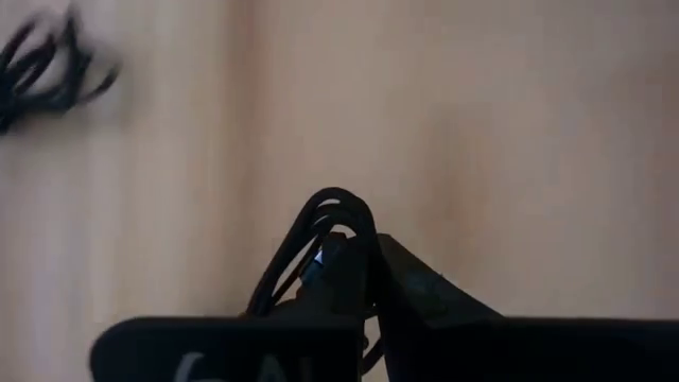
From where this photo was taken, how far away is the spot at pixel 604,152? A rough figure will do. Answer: 7 inches
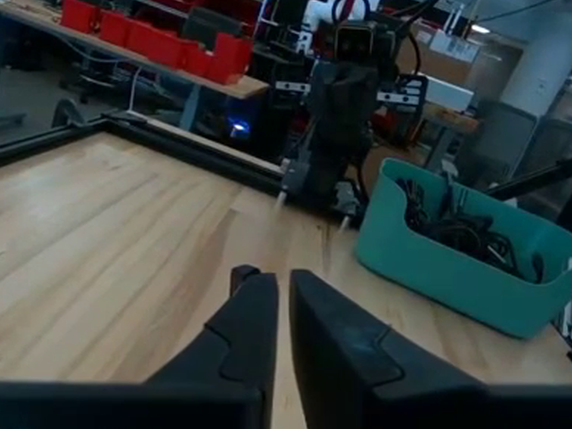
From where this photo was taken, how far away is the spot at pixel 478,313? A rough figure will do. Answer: 25 inches
